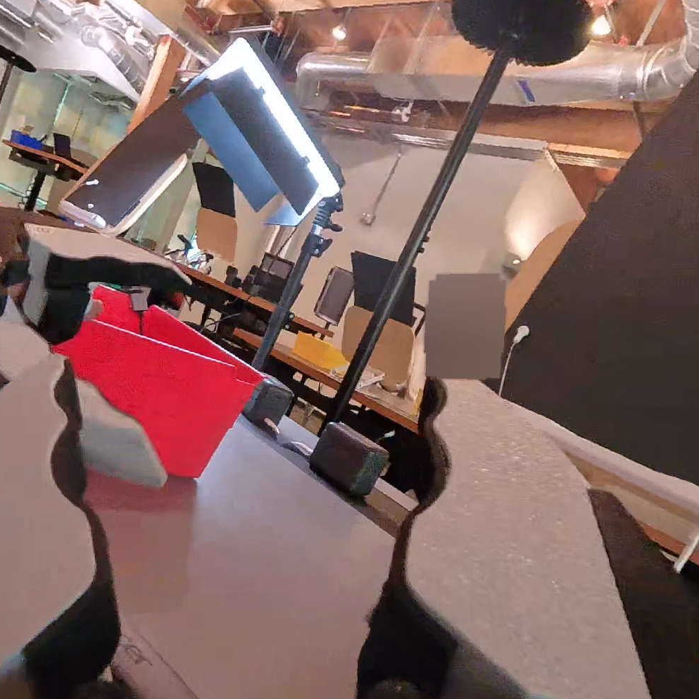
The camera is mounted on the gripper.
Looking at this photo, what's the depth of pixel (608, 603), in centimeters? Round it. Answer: approx. 8 cm
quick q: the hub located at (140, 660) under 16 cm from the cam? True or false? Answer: false
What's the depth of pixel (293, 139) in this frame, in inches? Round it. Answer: approx. 36 in
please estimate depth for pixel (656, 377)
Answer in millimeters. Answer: approx. 537 mm
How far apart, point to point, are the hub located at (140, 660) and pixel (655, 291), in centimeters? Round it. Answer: approx. 54 cm
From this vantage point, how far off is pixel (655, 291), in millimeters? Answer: approx. 577 mm
